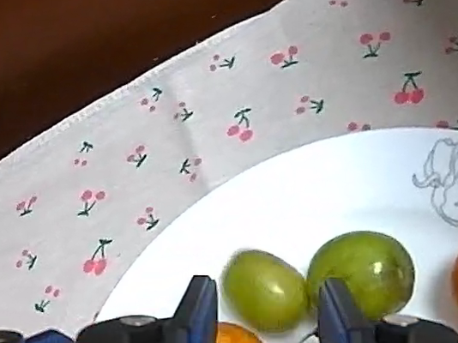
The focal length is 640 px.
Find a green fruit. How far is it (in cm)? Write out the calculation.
Position in the image: (372, 263)
Endpoints: (310, 261), (413, 285)
Apparent size = √((413 − 310)² + (285 − 261)²) = 106 px
Physical size ≈ 3.2 cm
Distance from the camera = focal length × physical size / apparent size = 640 × 3.2 / 106 = 19.3 cm
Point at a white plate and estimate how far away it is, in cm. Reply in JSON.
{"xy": [430, 189], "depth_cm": 21.3}
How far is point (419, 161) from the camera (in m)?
0.219
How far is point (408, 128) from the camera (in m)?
0.227
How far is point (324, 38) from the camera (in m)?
0.298
